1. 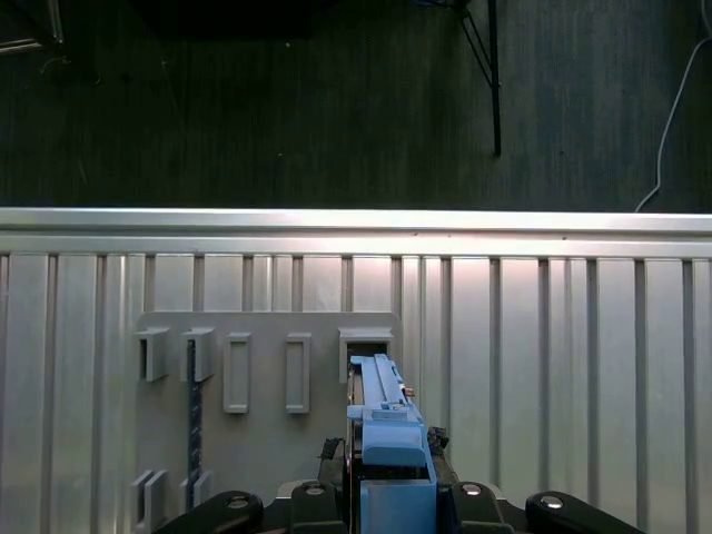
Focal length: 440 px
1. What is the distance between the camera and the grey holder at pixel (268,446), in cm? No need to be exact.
34 cm
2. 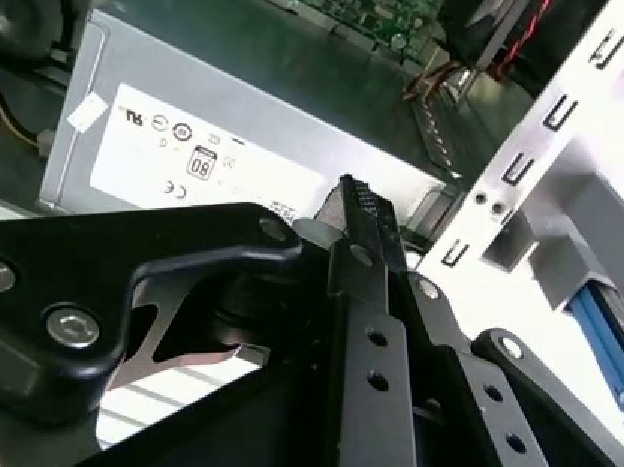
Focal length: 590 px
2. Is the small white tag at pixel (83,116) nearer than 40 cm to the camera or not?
yep
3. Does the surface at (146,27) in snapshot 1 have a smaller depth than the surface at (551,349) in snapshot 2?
nope
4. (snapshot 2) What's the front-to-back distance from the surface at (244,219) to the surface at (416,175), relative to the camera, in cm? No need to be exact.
10 cm
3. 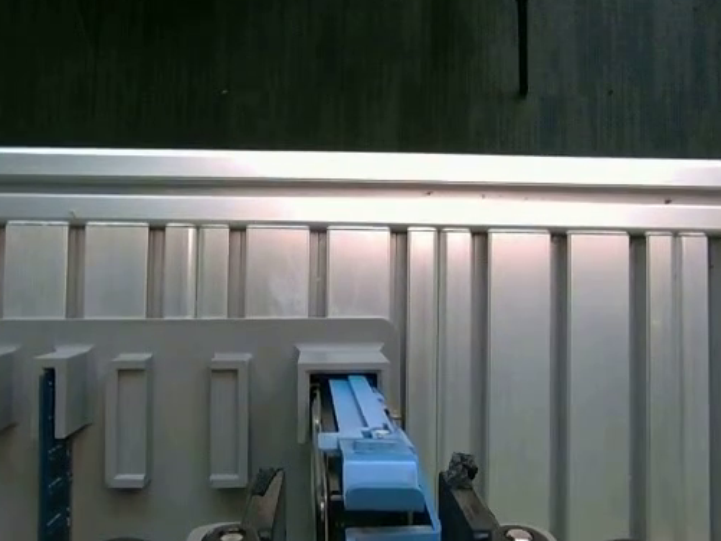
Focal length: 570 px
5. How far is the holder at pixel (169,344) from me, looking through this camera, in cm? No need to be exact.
26 cm
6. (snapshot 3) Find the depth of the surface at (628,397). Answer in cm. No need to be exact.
29 cm
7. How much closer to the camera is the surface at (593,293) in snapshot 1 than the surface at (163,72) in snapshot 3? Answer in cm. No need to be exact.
71 cm
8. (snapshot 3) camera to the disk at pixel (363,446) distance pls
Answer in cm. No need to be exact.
13 cm
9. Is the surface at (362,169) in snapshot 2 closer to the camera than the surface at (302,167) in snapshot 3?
yep
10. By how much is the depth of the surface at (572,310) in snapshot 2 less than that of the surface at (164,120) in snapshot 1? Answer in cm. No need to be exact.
80 cm
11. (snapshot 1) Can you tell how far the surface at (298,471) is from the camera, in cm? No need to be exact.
34 cm
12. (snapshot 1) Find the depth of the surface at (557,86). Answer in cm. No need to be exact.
120 cm
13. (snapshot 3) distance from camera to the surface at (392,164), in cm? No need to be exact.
28 cm
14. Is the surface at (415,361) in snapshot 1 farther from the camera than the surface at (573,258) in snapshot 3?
yep
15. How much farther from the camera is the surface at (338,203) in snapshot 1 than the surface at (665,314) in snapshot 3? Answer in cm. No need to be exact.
88 cm
